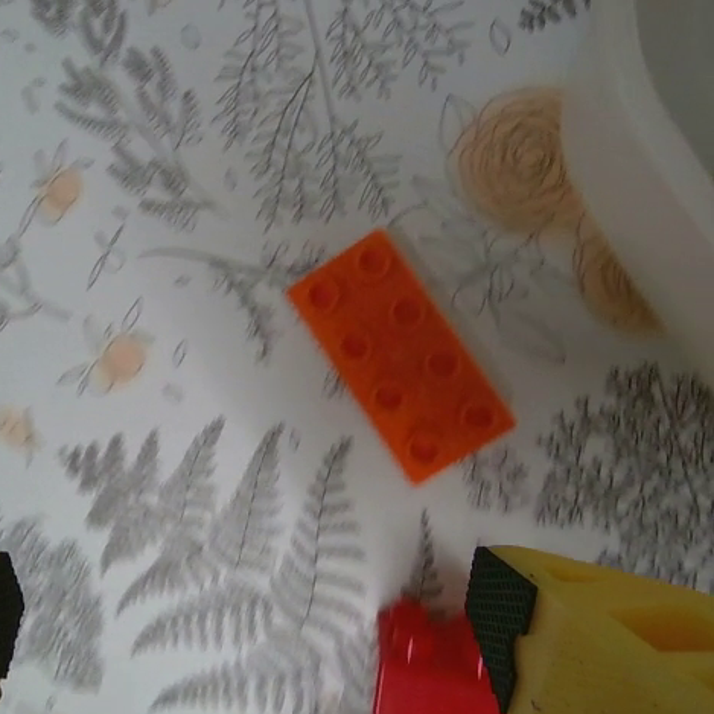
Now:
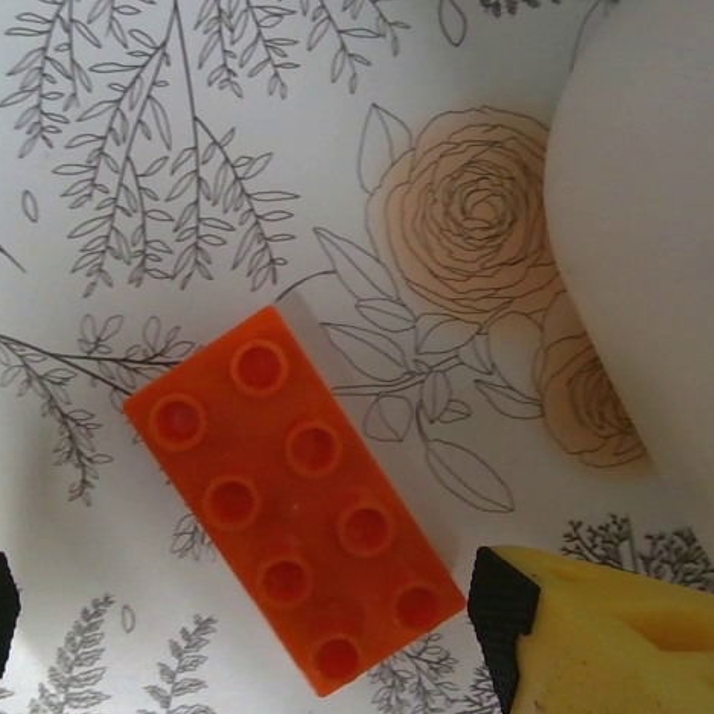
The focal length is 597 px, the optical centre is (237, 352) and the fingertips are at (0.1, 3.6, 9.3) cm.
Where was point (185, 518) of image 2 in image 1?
[331, 371]
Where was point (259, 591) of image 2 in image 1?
[372, 405]
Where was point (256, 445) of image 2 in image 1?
[371, 311]
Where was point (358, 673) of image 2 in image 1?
[441, 466]
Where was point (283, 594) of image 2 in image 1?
[387, 406]
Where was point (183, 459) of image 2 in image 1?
[324, 324]
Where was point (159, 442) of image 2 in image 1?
[312, 311]
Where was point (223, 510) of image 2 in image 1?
[351, 353]
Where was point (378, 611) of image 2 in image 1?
[452, 421]
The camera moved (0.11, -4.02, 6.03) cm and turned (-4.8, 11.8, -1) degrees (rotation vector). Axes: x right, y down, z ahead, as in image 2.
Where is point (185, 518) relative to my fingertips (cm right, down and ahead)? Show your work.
Same point in image 1: (331, 371)
Lens distortion: small
With the camera's turn undone = (331, 371) rotated by (4.8, -11.8, 1) degrees = (207, 321)
Disparity in y = 321 - 518 = -197 px
Pixels from centre = 321 - 352 = -31 px
Depth = (focal length * move down - pixels from centre * move ahead) / disparity = (597 * (-4.02) - (-31) * 6.03) / (-197) = (-2399.94 - (-186.93)) / (-197) = -2213.01 / (-197) = 11.2 cm
Right of the camera = (x - centre x) * depth / focal length = (185 - 237) * 11.2 / 597 = -1.0 cm
Down from the camera = (y - centre y) * depth / focal length = (518 - 352) * 11.2 / 597 = 3.1 cm
Offset = (right, down, depth) - fingertips = (-1.0, 3.1, 11.2) - (0.1, 3.6, 9.3) = (-1.1, -0.5, 1.9) cm
Between the fingers? no
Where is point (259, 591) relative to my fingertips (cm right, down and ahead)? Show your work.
Same point in image 1: (372, 405)
Lens distortion: small
With the camera's turn undone = (372, 405) rotated by (4.8, -11.8, 1) degrees = (246, 355)
Disparity in y = 355 - 591 = -236 px
Pixels from centre = 355 - 352 = 3 px
Depth = (focal length * move down - pixels from centre * move ahead) / disparity = (597 * (-4.02) - 3 * 6.03) / (-236) = (-2399.94 - 18.09) / (-236) = -2418.03 / (-236) = 10.2 cm
Right of the camera = (x - centre x) * depth / focal length = (259 - 237) * 10.2 / 597 = 0.4 cm
Down from the camera = (y - centre y) * depth / focal length = (591 - 352) * 10.2 / 597 = 4.1 cm
Offset = (right, down, depth) - fingertips = (0.4, 4.1, 10.2) - (0.1, 3.6, 9.3) = (0.3, 0.5, 0.9) cm
Between the fingers? maybe
